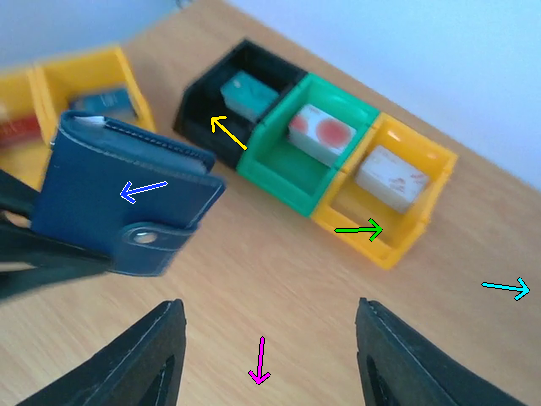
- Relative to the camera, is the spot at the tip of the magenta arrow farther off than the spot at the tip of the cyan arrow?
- no
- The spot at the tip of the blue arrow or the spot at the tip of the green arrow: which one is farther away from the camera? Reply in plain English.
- The spot at the tip of the green arrow, I'd say.
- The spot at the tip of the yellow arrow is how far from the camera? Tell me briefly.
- Around 53.8 centimeters.
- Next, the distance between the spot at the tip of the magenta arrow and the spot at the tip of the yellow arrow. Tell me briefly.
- Just about 38.4 centimeters.
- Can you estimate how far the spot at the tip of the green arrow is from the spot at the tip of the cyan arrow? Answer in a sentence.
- They're about 21.1 centimeters apart.
